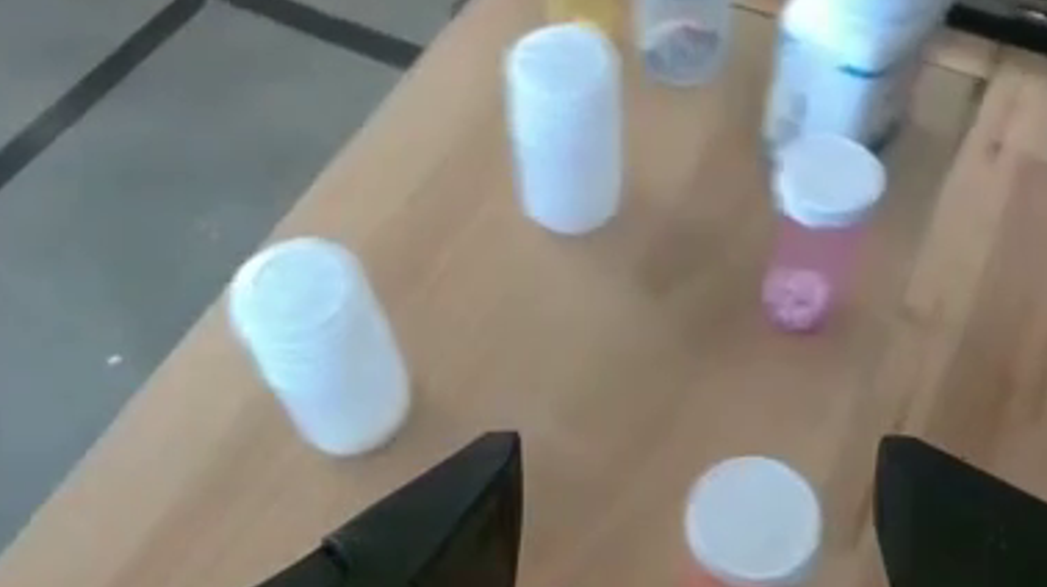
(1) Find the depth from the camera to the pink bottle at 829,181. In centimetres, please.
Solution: Approximately 22.9cm.
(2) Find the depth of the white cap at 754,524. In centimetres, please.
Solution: Approximately 18.0cm.
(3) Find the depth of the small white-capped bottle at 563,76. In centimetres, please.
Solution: Approximately 25.4cm.
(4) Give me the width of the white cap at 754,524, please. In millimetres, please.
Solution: 27mm, roughly.
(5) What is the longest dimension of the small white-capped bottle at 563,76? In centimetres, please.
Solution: 6.5cm end to end.
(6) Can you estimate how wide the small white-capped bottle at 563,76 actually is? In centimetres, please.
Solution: Looks like 3.3cm.
